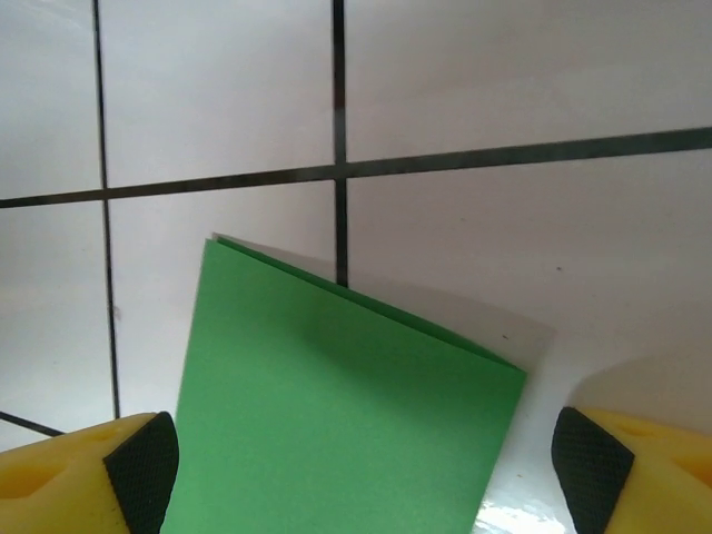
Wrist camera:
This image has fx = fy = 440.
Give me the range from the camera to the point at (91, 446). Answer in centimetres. 7.5 centimetres
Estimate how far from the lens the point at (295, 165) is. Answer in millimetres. 120 millimetres
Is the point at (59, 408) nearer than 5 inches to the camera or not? No
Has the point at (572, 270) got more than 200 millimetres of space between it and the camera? No
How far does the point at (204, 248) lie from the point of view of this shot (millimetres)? 139 millimetres
